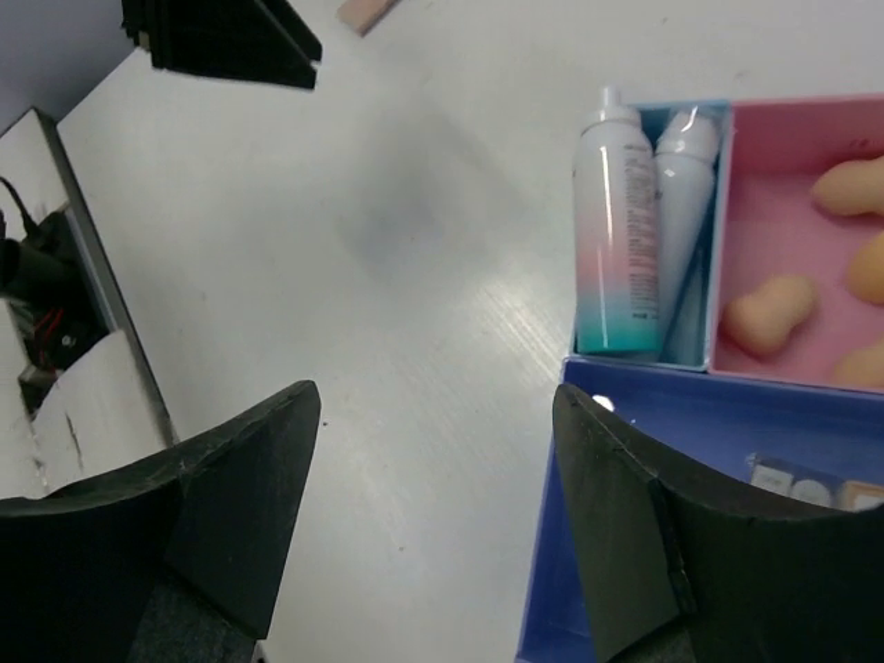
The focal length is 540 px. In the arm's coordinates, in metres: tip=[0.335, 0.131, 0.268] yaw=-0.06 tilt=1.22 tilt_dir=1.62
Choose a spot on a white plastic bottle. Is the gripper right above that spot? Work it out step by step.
White plastic bottle: pixel (615, 189)
Where the gripper would land: (556, 469)
Offset right in the image ~ 0.056 m
Offset up in the image ~ 0.135 m
Image right, in the arm's axes = (cos(yaw), sin(yaw)) = (cos(-0.06), sin(-0.06)) = (0.998, -0.060)
Image up, in the arm's axes = (-sin(yaw), cos(yaw)) = (0.060, 0.998)
Move = offset right * image right + offset up * image up = 0.056 * (0.998, -0.060) + 0.135 * (0.060, 0.998) = (0.064, 0.131) m
Goal = tip + move = (0.335, 0.131) + (0.064, 0.131) = (0.399, 0.262) m
Length of the move = sqrt(0.064**2 + 0.131**2) = 0.146 m
Lined up (within 0.02 m)? 0.146 >= 0.02, so no
